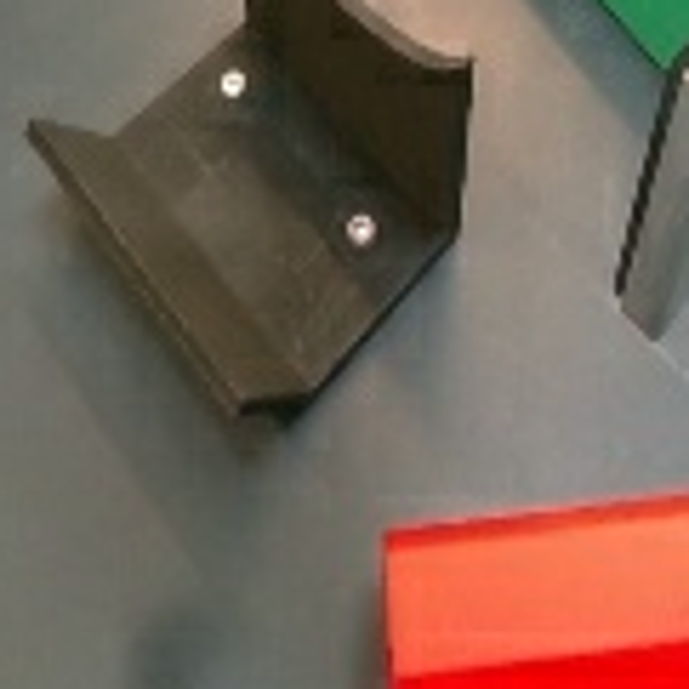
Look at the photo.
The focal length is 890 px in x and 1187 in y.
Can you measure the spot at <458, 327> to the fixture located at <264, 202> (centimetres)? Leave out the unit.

8.2

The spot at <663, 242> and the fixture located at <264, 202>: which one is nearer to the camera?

spot at <663, 242>

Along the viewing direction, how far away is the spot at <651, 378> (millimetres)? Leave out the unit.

315

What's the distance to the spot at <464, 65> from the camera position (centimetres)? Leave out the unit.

27.8

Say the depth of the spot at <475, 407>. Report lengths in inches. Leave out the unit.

12.3

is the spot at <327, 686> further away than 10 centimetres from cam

yes

